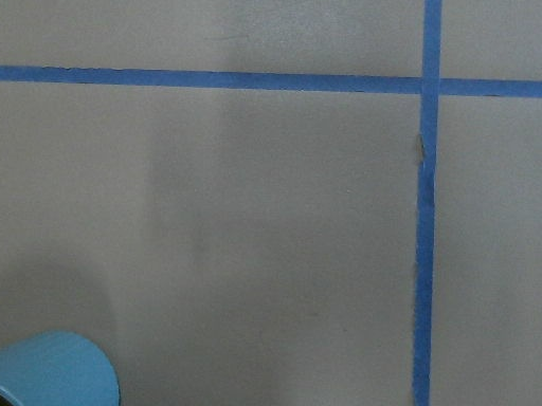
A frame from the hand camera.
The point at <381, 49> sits 300 mm from the camera.
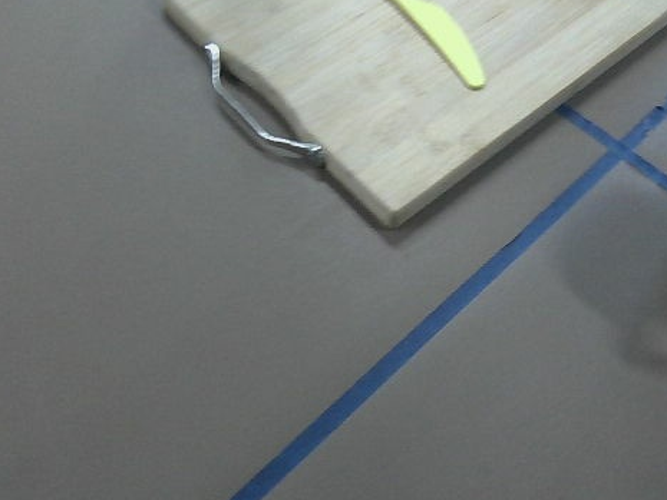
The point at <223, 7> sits 444 mm from the camera.
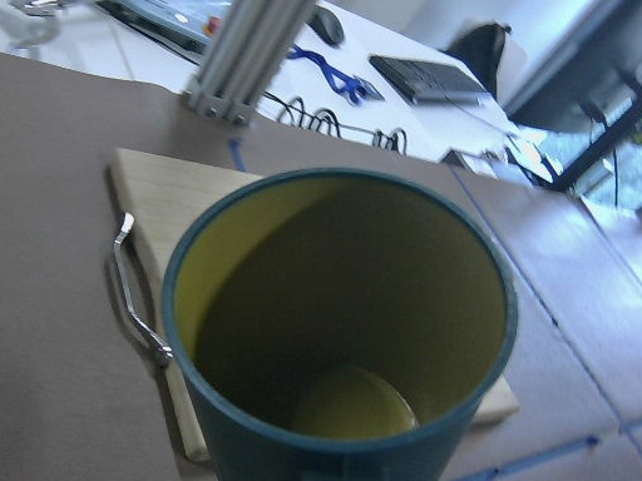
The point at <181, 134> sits 533 mm from the camera.
